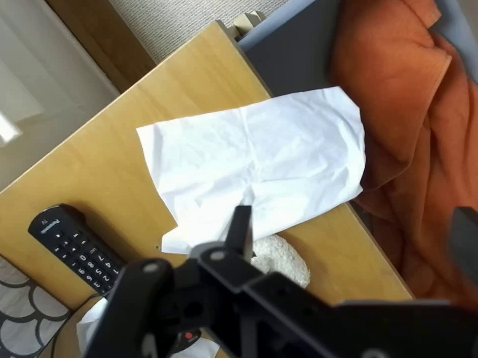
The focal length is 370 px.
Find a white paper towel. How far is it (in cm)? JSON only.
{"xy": [270, 154], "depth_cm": 34.6}
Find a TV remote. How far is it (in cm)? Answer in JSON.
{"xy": [59, 227], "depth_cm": 36.1}
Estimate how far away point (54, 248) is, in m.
0.369
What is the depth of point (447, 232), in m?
0.574
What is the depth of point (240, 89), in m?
0.327
